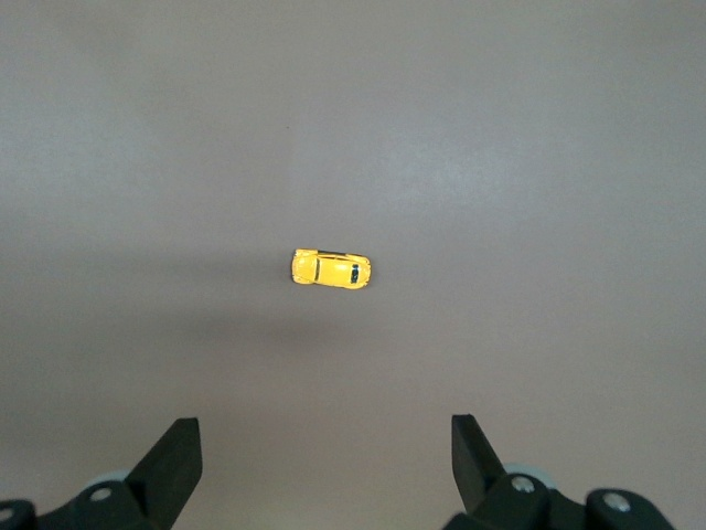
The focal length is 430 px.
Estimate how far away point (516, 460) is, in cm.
62.3
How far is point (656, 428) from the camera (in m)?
0.609
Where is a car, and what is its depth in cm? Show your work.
Position in the image: (334, 269)
Edges: (291, 265), (370, 273)
Size in the image = √((370 - 291)² + (273 - 265)²) = 79 px
Physical size ≈ 10.4 cm
Distance from the camera = focal length · physical size / size in the image = 430 · 10.4 / 79 = 56.6 cm
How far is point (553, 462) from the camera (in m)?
0.621
